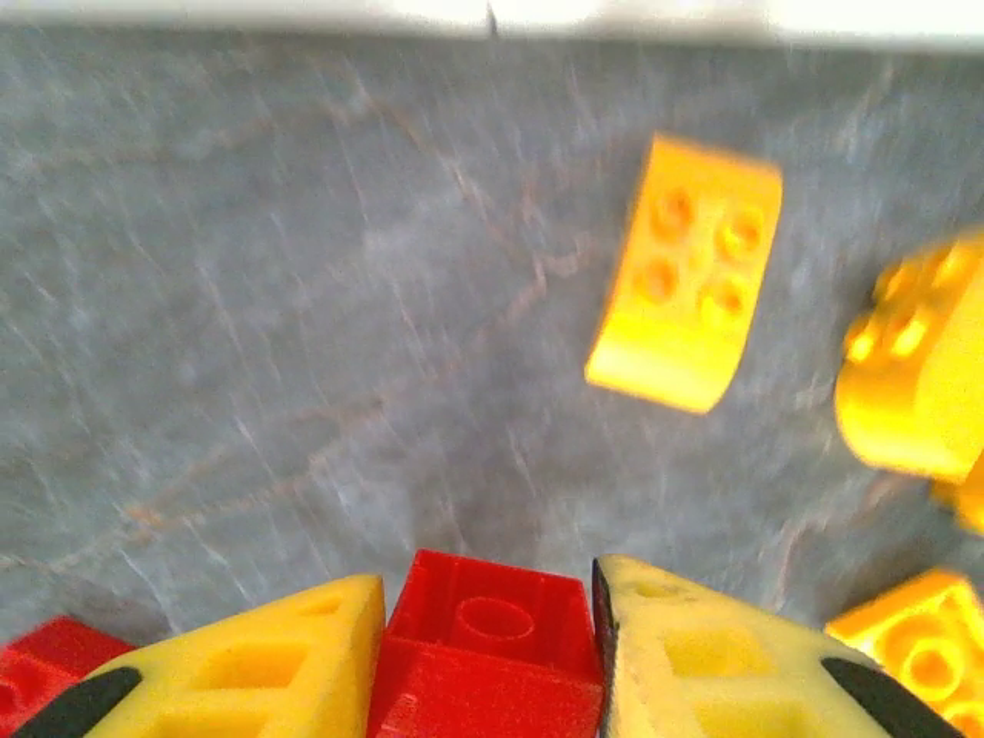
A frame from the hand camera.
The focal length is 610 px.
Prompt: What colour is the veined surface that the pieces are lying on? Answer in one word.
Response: Grey

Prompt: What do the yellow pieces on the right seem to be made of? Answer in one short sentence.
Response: They seem to be made of plastic.

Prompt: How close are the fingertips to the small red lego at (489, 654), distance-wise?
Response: Roughly 0.9 centimeters

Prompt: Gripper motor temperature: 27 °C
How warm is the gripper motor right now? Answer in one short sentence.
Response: The gripper motor is at 27 °C.

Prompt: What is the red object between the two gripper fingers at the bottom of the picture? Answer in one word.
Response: Brick

